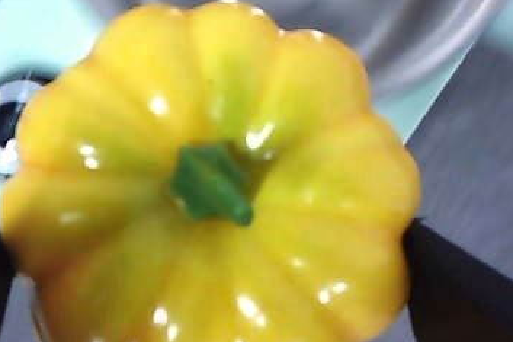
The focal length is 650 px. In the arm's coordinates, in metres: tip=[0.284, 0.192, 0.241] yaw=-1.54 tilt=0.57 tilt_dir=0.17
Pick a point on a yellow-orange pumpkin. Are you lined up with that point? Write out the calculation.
Yellow-orange pumpkin: pixel (208, 207)
Spot straight below the gripper: (210, 245)
Error right in the image ≈ 0.001 m
Error up in the image ≈ 0.006 m
Image right, in the arm's axes = (cos(yaw), sin(yaw)) = (cos(-1.54), sin(-1.54)) = (0.031, -1.000)
Image up, in the arm's axes = (-sin(yaw), cos(yaw)) = (1.000, 0.031)
Move = error right × image right + error up × image up = 0.001 × (0.031, -1.000) + 0.006 × (1.000, 0.031) = (0.006, -0.001) m
Goal = tip + move = (0.284, 0.192) + (0.006, -0.001) = (0.290, 0.191) m
Distance to move = √(0.006² + (-0.001)²) = 0.006 m
Lined up (within 0.02 m)? 0.006 < 0.02, so yes
